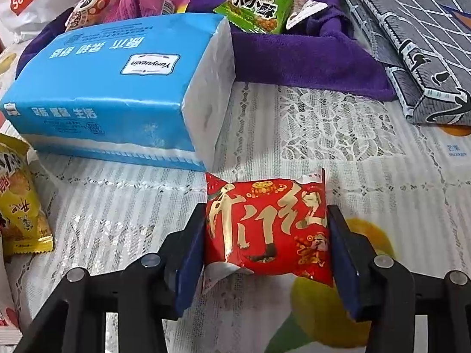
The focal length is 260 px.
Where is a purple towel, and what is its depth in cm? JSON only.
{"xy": [322, 57], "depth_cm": 17.0}
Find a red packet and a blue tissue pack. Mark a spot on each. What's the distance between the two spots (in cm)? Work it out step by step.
Red packet: pixel (270, 227), depth: about 9.5 cm
Blue tissue pack: pixel (139, 90), depth: about 10.2 cm
Offset in the image plane: about 7.8 cm
Depth offset = 10.2 - 9.5 = 0.7 cm
Distance = sqrt(offset in the image plane^2 + depth offset^2) = sqrt(7.8^2 + 0.7^2) = 7.8 cm
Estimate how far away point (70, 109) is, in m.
0.104
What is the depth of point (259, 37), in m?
0.167
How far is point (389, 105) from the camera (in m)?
0.179
